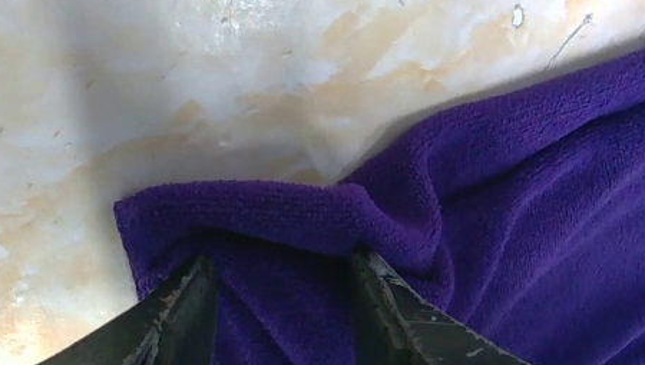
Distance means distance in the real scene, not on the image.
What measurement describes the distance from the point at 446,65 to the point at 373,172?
0.032 meters

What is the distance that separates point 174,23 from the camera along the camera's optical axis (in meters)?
0.119

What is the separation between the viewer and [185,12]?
119mm

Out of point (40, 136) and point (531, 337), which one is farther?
point (531, 337)

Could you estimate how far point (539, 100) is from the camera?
16.9 centimetres

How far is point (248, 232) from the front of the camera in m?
0.146

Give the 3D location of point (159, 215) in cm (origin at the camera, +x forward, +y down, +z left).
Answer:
(13.5, 0.7, 3.6)

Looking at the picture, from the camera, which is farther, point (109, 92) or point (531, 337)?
point (531, 337)

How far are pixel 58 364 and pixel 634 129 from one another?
172mm

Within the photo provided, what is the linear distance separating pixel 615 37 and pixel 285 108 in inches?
4.00

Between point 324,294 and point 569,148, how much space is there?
8.2cm

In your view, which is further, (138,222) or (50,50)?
(138,222)

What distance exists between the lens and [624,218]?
0.219 metres

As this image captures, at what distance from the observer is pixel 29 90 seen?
0.368 ft

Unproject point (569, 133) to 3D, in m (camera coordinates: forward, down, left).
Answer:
(0.182, -0.014, -0.070)

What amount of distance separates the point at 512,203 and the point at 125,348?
0.399 ft

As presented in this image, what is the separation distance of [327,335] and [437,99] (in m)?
0.069

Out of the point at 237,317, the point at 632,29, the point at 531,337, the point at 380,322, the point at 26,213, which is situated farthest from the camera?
the point at 531,337

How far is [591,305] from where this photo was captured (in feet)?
0.775

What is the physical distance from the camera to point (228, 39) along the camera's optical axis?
0.126 metres

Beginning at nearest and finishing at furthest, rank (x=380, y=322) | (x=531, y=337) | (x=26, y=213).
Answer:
(x=380, y=322) < (x=26, y=213) < (x=531, y=337)

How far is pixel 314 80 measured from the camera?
0.460 ft

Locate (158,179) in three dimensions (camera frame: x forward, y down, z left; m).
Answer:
(0.135, -0.001, 0.036)
